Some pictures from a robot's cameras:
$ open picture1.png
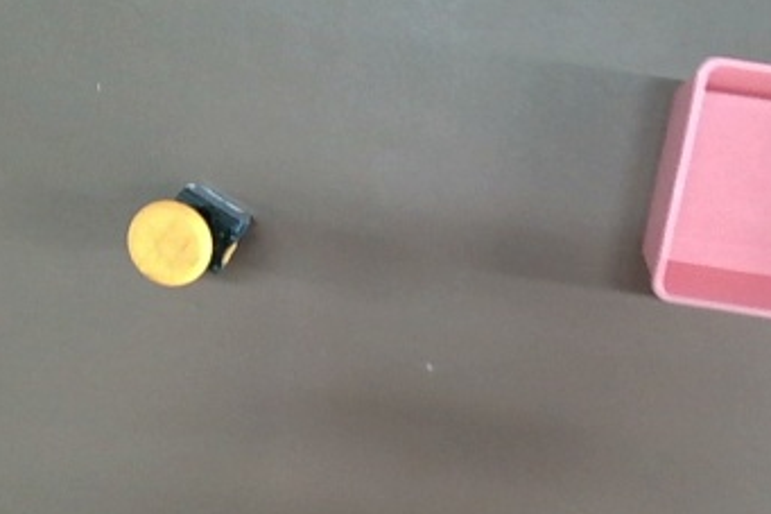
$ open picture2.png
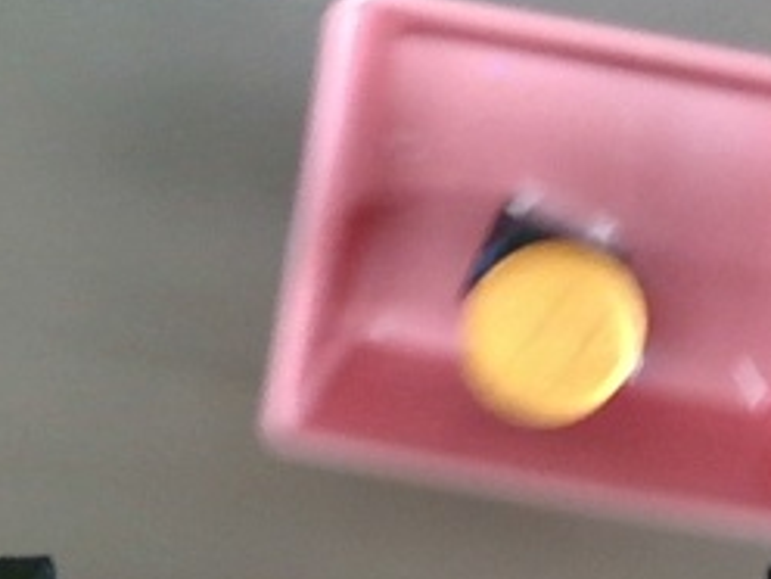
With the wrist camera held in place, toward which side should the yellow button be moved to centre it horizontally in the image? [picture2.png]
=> left
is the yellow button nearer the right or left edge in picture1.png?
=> left
